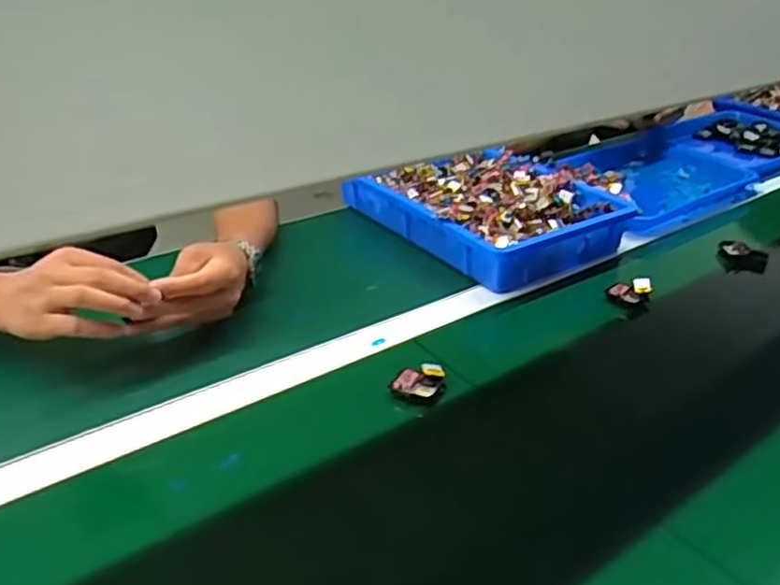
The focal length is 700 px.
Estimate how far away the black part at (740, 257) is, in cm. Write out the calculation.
Edges: (717, 254), (768, 258)
True span ≈ 6.8 cm
Span in the image = √((768 - 717)² + (258 - 254)²) = 51 px
Distance from the camera = focal length · true span / span in the image = 700 · 6.8 / 51 = 93.3 cm
